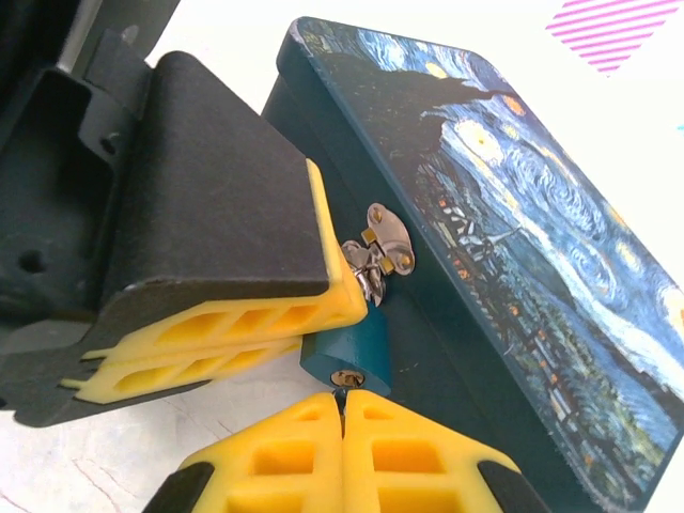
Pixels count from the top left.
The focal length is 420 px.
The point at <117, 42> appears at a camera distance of 69 millimetres.
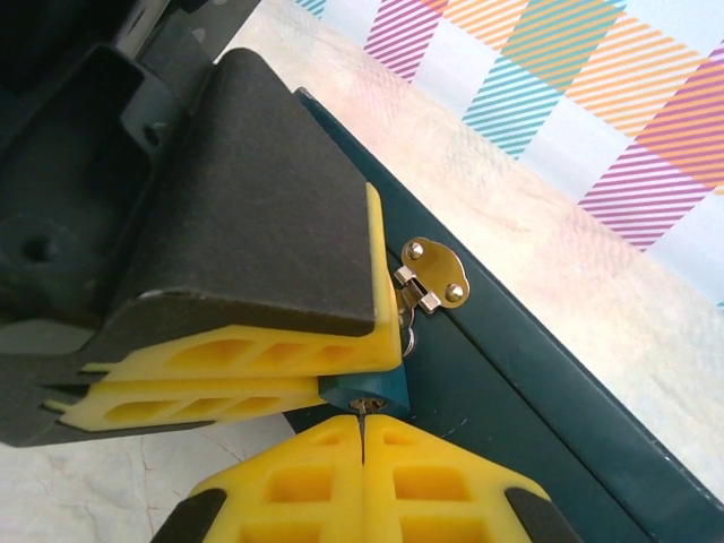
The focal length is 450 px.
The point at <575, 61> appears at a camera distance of 460 millimetres.
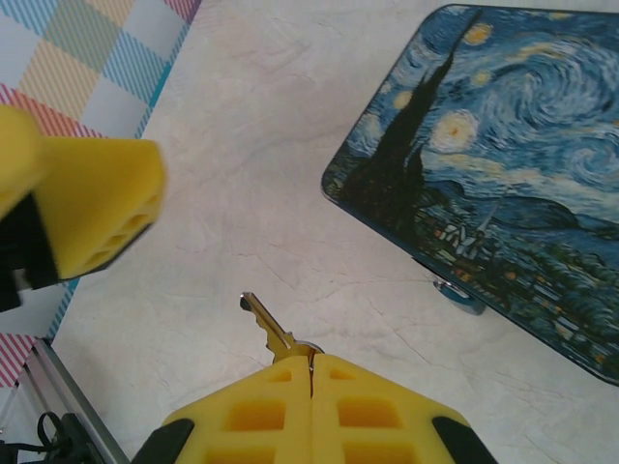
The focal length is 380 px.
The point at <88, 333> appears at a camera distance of 512 millimetres.
